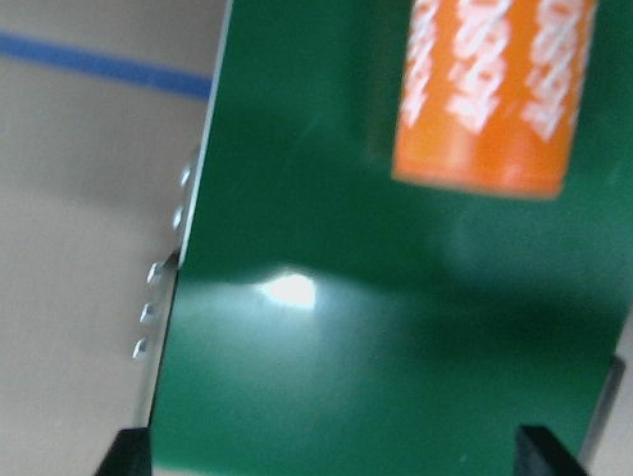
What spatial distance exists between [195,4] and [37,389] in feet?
0.613

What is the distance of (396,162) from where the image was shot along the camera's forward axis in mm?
183

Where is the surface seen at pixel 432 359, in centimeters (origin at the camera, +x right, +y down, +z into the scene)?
(3.9, 4.1, 20.2)

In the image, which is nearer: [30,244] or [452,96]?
[452,96]

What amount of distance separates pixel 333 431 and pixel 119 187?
135mm

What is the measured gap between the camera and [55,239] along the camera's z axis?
0.256 metres

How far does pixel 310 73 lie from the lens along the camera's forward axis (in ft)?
0.583

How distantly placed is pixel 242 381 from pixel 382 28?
0.399 ft

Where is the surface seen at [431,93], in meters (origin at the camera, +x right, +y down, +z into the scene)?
(0.032, -0.040, 0.166)

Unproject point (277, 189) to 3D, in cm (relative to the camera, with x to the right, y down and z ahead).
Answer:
(-1.2, -1.5, 18.4)

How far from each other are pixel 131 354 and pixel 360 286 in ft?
0.430

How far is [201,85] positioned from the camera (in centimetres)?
24.6

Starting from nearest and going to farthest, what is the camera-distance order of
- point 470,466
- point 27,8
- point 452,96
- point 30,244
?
point 452,96 → point 470,466 → point 27,8 → point 30,244

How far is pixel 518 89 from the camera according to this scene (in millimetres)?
157

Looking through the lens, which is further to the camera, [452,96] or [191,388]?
[191,388]

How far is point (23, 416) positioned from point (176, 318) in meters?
0.134

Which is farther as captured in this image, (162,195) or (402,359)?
(162,195)

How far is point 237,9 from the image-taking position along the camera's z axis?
17.2 cm

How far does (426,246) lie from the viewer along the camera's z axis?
0.192m

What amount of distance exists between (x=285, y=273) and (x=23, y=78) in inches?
5.71

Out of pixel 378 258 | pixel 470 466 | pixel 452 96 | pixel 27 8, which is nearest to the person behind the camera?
pixel 452 96

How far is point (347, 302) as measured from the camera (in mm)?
195

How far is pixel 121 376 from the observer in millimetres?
273
